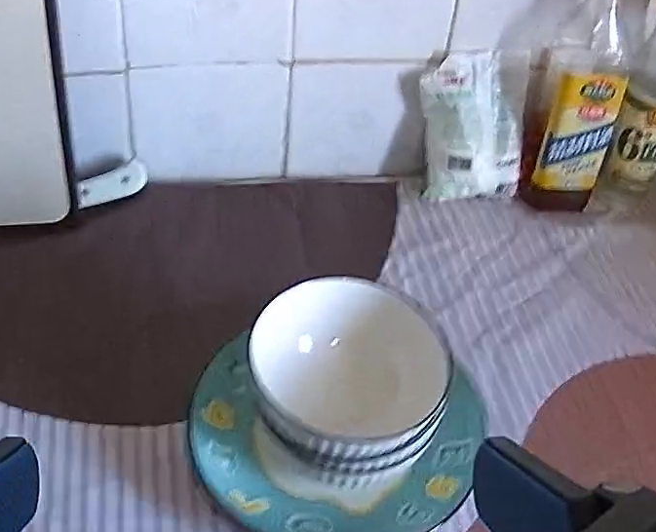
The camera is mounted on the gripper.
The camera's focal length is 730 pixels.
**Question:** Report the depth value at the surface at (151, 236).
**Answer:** Approx. 63.9 cm

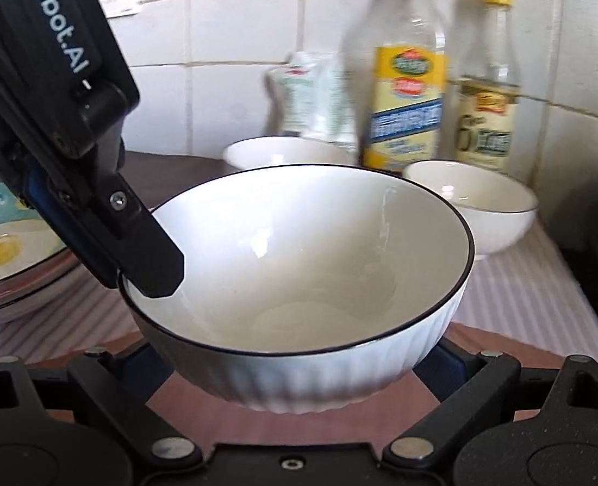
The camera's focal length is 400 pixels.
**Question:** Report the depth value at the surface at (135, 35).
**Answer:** Approx. 47.0 cm

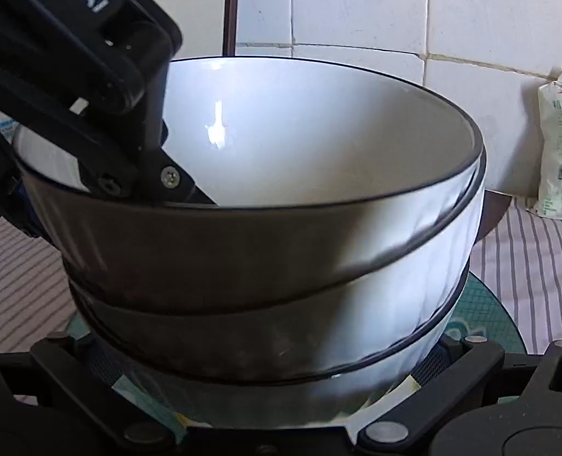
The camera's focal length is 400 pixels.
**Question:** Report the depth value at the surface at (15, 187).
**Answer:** Approx. 11.9 cm

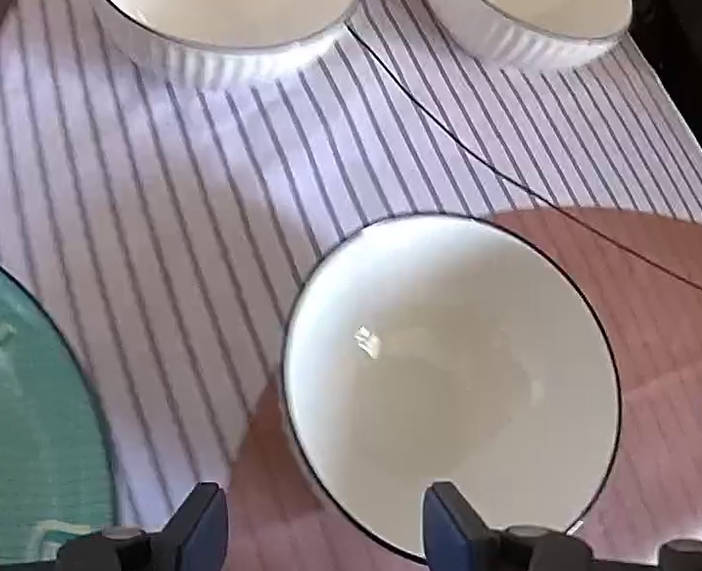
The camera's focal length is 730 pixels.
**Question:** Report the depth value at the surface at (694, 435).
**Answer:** Approx. 31.3 cm

